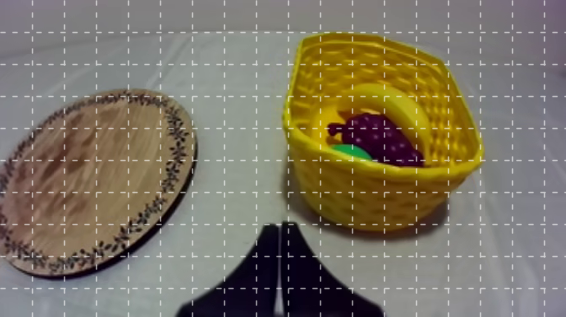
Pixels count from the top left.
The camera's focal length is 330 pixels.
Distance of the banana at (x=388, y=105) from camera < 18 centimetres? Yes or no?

no

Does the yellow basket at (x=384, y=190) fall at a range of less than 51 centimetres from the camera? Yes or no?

yes

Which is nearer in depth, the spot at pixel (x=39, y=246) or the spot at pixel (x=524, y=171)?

the spot at pixel (x=39, y=246)

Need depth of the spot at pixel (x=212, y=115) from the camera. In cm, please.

41.6 centimetres

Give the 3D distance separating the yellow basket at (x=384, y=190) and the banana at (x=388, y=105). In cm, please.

13.2 centimetres

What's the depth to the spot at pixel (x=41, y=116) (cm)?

41.5 centimetres

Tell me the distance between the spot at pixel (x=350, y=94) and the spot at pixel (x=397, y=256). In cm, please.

20.2 centimetres

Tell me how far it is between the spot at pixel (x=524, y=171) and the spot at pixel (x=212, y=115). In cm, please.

43.2 centimetres

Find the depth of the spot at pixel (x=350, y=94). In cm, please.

39.1 centimetres

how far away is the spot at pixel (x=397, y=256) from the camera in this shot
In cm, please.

28.5 centimetres

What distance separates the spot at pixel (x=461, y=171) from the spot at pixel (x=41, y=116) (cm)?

57.6 centimetres

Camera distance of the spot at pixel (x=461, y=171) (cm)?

22.6 centimetres

